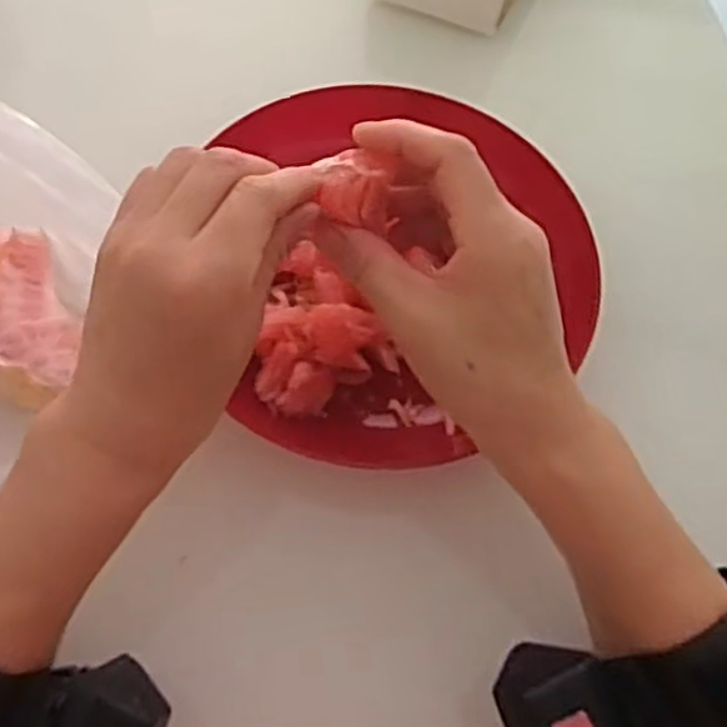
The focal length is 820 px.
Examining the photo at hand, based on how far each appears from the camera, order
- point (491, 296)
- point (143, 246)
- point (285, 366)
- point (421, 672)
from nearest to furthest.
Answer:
point (143, 246) < point (491, 296) < point (285, 366) < point (421, 672)

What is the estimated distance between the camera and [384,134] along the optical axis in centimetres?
31.9

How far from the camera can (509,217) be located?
1.003 ft

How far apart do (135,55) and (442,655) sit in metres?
0.44

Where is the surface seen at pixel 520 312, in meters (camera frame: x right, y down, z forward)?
(0.055, -0.021, 0.311)

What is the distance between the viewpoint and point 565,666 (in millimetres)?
321

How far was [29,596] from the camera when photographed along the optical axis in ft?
0.95

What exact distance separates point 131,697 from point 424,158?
220 millimetres

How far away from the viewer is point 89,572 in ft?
0.99

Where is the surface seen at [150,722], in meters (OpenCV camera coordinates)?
(-0.076, 0.118, 0.308)

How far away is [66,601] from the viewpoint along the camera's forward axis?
0.30m

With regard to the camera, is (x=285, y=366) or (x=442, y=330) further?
(x=285, y=366)

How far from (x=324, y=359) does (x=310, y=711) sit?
15.8 centimetres

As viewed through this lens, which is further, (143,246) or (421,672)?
(421,672)

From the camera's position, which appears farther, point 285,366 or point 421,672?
point 421,672

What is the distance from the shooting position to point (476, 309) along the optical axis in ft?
1.02

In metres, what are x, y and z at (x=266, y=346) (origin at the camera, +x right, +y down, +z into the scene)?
(-0.047, -0.010, 0.393)

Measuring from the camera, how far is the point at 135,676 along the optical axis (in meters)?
0.32

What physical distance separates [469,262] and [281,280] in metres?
0.14

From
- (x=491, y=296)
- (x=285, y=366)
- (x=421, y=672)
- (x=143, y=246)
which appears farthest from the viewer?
(x=421, y=672)

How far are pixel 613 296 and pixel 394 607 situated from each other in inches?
7.87

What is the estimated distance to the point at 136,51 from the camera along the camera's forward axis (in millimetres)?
572

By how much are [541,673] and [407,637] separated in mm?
123
